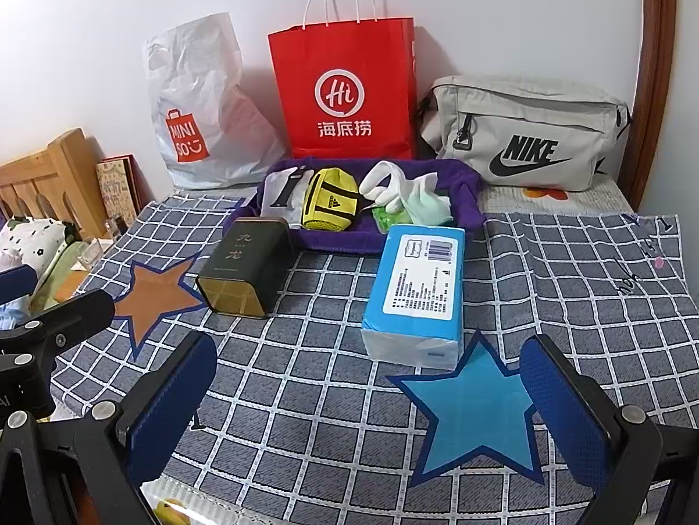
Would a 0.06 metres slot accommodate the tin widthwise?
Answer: no
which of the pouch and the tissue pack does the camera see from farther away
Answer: the pouch
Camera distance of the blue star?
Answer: 0.280 metres
